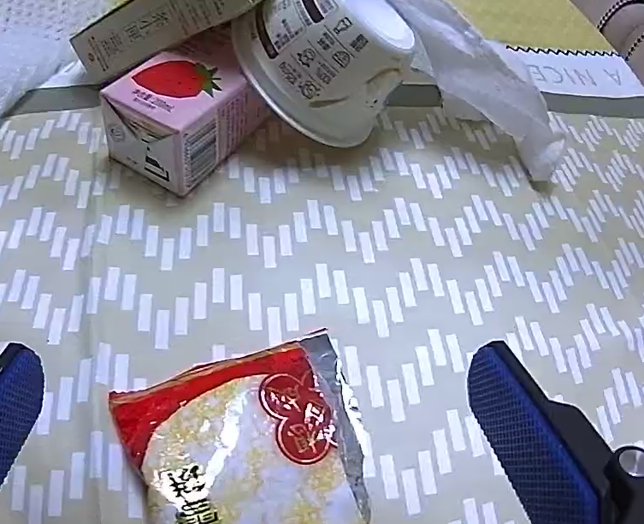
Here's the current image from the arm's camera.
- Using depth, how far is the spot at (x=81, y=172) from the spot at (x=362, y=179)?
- about 5 inches
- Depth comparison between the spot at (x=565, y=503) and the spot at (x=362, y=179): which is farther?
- the spot at (x=362, y=179)
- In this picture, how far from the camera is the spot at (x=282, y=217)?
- about 9 inches
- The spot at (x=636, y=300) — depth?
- about 9 inches
